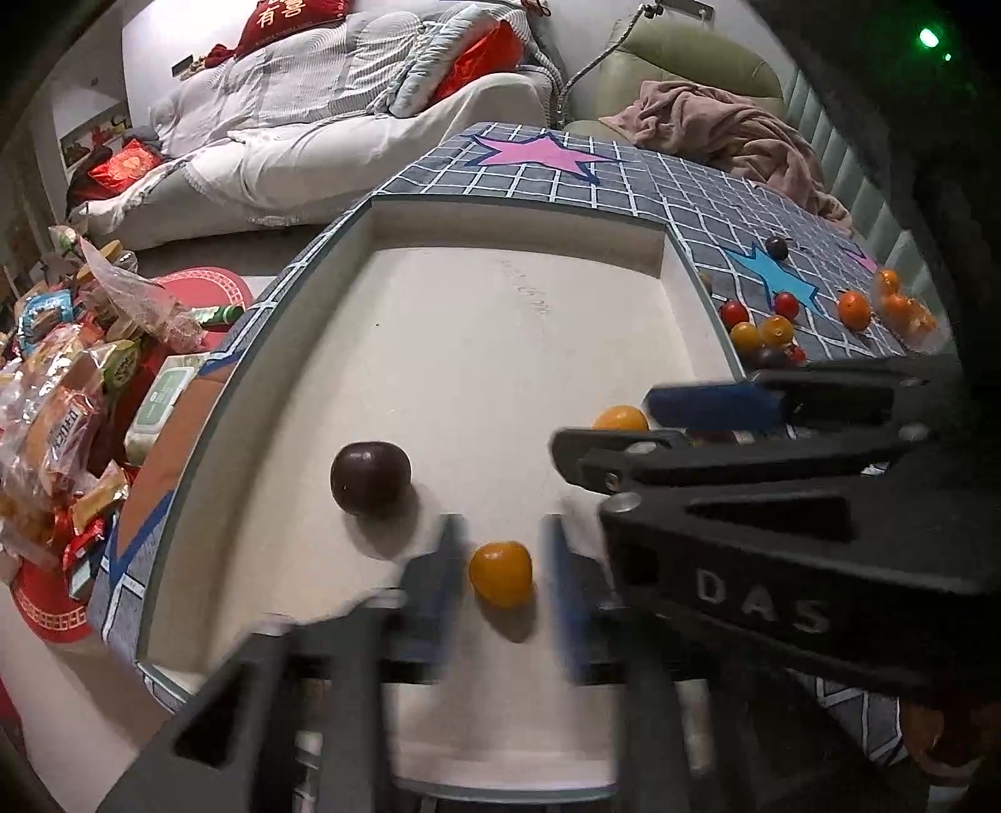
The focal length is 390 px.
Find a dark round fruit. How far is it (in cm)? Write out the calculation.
Position in the image: (370, 475)
Edge pixels: (370, 441), (370, 515)
Size in the image = 515 - 441 = 74 px
Real size ≈ 2.4 cm
Distance from the camera = focal length × real size / size in the image = 390 × 2.4 / 74 = 12.6 cm
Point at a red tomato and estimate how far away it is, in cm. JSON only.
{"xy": [731, 311], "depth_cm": 20.8}
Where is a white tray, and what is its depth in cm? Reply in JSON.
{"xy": [453, 331], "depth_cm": 18.9}
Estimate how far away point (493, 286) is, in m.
0.21
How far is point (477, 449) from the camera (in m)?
0.15
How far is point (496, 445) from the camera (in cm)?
15.3
